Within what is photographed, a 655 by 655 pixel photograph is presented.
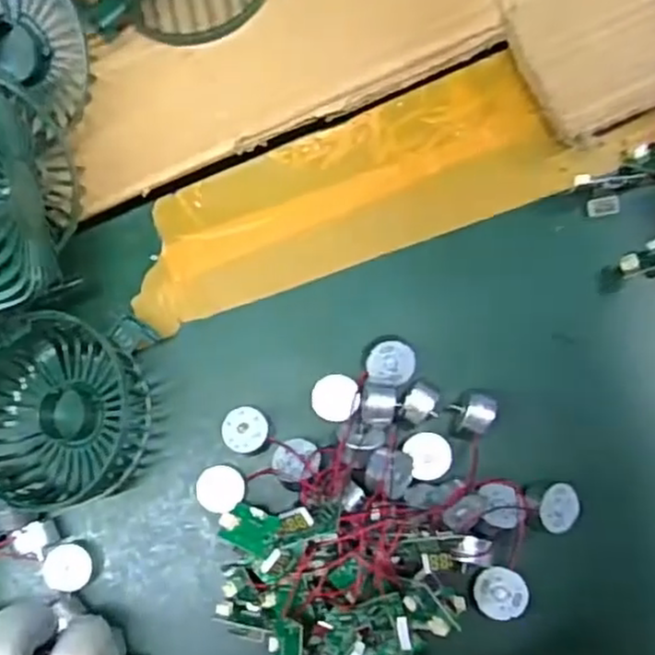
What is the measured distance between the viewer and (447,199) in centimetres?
38.2

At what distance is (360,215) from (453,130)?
6.5 cm

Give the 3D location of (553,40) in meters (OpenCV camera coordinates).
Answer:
(0.111, -0.141, 0.388)

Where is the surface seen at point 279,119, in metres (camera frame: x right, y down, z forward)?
(-0.026, -0.101, 0.359)

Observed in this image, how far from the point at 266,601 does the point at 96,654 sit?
85 mm

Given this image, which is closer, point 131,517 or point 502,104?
point 131,517

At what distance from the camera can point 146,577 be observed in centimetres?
32.9

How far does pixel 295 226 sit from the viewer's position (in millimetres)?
380

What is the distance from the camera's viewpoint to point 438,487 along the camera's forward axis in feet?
1.07

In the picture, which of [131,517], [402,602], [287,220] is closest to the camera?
[402,602]

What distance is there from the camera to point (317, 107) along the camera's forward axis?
14.33 inches

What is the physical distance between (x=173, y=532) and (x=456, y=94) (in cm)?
27.5

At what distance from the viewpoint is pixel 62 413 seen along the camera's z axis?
32.4cm

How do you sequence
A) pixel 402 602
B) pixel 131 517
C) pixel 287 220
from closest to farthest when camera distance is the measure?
pixel 402 602
pixel 131 517
pixel 287 220

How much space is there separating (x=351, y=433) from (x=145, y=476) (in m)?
0.11

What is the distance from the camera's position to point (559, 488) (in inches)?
13.14

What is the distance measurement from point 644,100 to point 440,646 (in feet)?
0.91

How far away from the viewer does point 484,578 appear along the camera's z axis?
1.079 feet

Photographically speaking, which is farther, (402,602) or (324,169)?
(324,169)

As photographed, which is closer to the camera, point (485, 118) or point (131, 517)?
point (131, 517)

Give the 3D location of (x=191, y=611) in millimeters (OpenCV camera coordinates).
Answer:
(-68, 142, 325)

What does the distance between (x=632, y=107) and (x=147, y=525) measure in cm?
31.4

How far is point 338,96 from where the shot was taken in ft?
1.21
